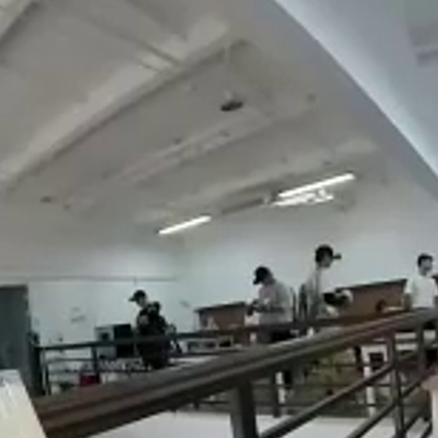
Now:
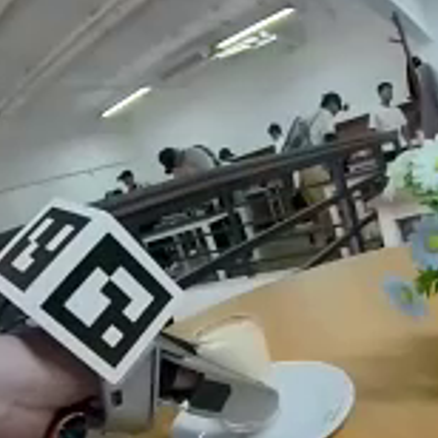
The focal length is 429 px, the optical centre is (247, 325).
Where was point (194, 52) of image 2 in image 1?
[257, 196]
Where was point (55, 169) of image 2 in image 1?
[103, 270]
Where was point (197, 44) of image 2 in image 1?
[261, 189]
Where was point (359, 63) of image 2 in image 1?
[402, 233]
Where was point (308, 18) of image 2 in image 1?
[363, 185]
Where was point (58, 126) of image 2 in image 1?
[114, 232]
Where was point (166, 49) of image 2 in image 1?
[232, 187]
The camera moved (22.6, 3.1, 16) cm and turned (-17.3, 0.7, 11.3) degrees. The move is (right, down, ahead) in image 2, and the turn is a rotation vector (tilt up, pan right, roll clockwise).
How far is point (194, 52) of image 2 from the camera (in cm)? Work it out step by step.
Match in image 1: (257, 196)
Lens distortion: too large to triangulate
Depth by eye ≈ 527.9 cm
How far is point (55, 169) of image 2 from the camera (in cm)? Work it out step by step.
Match in image 1: (103, 270)
Lens distortion: too large to triangulate
Depth by eye ≈ 582.9 cm
